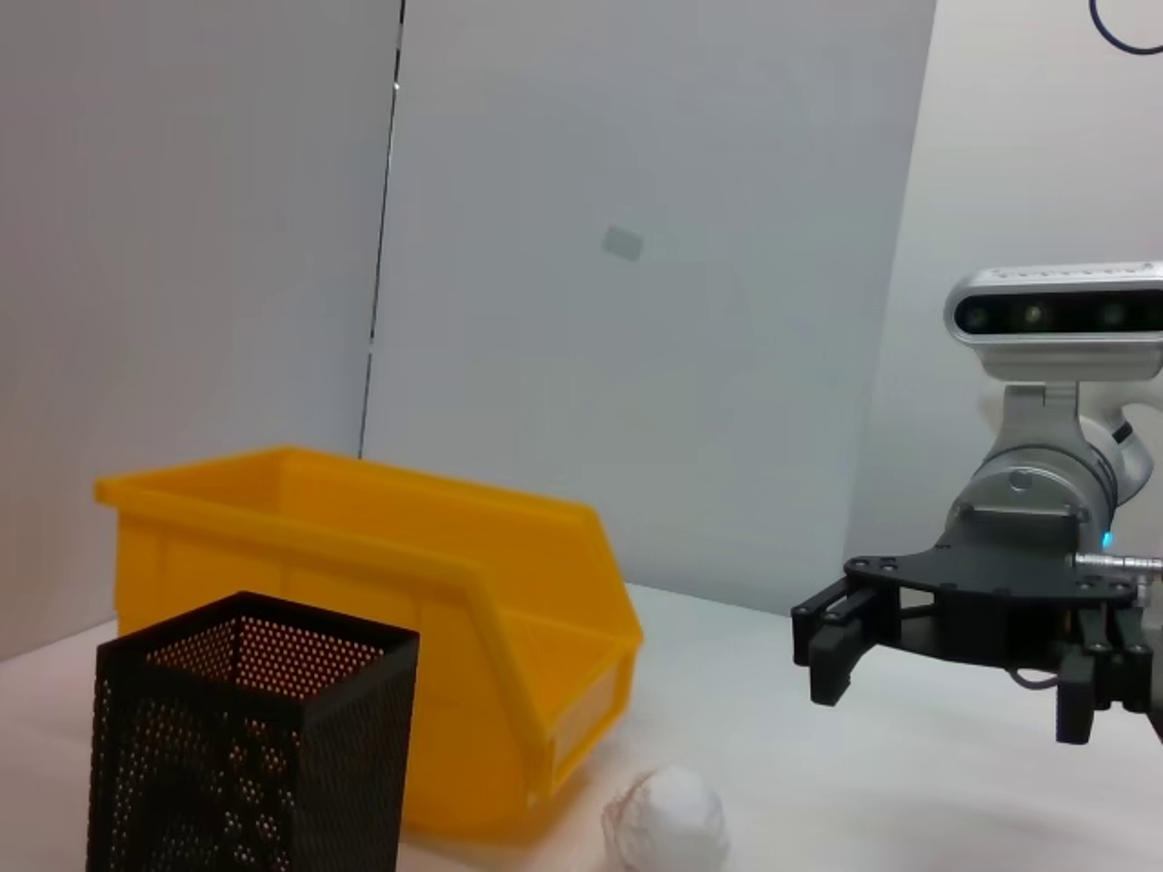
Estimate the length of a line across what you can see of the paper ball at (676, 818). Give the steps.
True size ≈ 5.0 cm
Opposite edges: (600, 818), (724, 818)
Apparent size = 724 - 600 = 124 px
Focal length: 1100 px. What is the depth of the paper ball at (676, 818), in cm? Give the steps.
Depth = focal length × true size / apparent size = 1100 × 5.0 / 124 = 44.4 cm
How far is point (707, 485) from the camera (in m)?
0.89
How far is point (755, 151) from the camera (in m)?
0.85
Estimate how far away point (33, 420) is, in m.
0.58
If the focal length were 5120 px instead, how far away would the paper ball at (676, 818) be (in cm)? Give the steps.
Depth = focal length × true size / apparent size = 5120 × 5.0 / 124 = 206.5 cm
